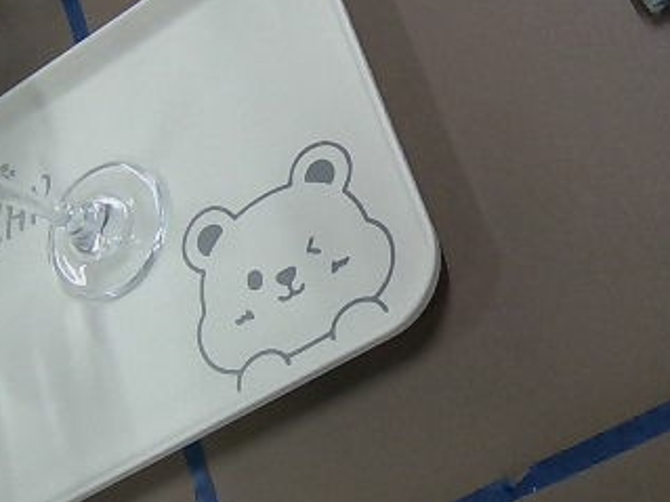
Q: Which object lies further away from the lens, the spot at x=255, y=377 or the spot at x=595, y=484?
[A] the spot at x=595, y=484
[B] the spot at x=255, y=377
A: B
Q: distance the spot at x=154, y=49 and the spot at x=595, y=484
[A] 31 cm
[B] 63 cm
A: A
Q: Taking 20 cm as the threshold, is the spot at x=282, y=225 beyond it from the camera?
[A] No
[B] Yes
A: B
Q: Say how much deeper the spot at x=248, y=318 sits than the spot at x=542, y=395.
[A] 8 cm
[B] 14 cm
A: A
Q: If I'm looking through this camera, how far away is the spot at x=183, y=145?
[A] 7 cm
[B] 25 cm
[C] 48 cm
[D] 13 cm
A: C
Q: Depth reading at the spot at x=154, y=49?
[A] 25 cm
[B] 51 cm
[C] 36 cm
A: B
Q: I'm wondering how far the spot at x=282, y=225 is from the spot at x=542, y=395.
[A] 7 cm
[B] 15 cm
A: B
